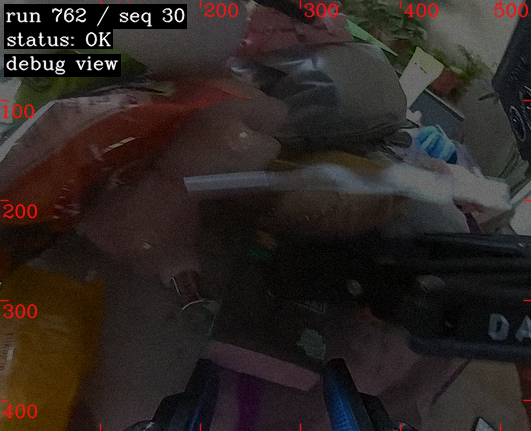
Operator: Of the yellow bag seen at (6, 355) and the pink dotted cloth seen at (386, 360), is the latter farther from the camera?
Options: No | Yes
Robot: Yes
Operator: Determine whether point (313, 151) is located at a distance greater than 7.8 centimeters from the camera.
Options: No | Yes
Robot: Yes
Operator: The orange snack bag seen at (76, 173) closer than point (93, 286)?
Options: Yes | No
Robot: Yes
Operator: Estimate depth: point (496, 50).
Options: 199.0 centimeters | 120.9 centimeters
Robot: 120.9 centimeters
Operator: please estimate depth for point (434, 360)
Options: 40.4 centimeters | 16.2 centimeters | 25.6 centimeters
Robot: 16.2 centimeters
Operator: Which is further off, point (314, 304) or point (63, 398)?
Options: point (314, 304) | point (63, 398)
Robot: point (314, 304)
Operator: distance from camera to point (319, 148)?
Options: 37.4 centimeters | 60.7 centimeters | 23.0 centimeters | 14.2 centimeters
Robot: 14.2 centimeters
